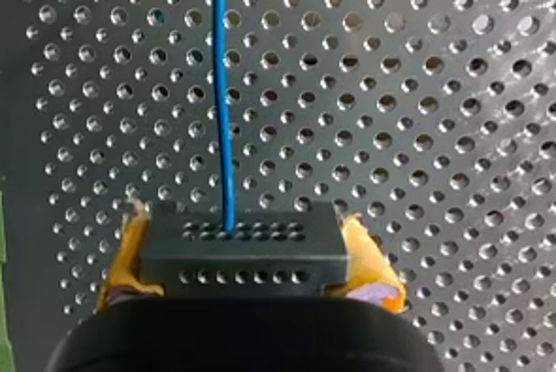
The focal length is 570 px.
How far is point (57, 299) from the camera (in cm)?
37.3
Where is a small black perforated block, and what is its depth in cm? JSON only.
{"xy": [279, 257], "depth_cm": 11.7}
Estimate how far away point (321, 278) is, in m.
0.118
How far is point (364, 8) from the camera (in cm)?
27.4
